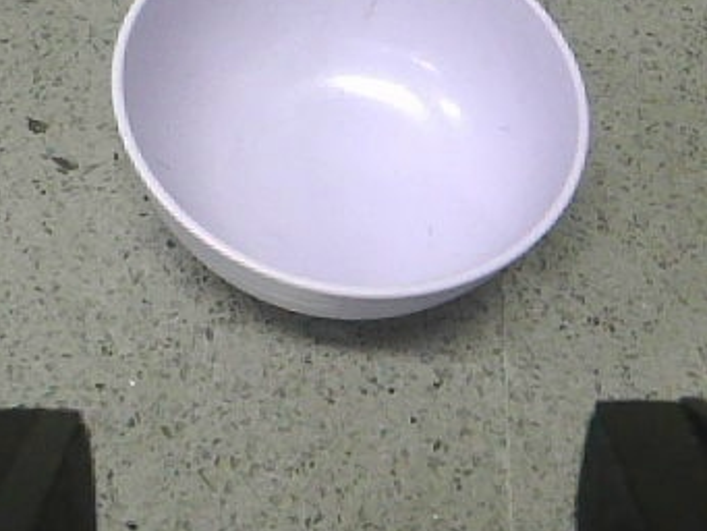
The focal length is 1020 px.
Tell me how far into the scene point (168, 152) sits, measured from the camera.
298 mm.
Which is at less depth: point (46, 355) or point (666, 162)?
Point (46, 355).
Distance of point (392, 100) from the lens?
334 mm.
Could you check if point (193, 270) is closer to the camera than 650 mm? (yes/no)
Yes.
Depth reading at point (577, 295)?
334 mm.
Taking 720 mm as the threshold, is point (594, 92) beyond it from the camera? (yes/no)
No.
